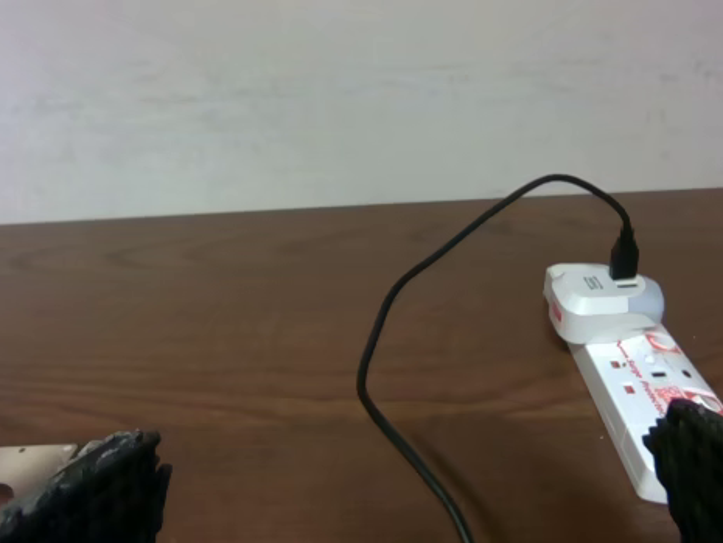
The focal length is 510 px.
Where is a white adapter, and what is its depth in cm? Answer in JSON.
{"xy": [639, 374], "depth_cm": 30.5}
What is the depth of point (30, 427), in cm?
33.3
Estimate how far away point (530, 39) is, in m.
0.517
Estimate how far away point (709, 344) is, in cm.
36.6
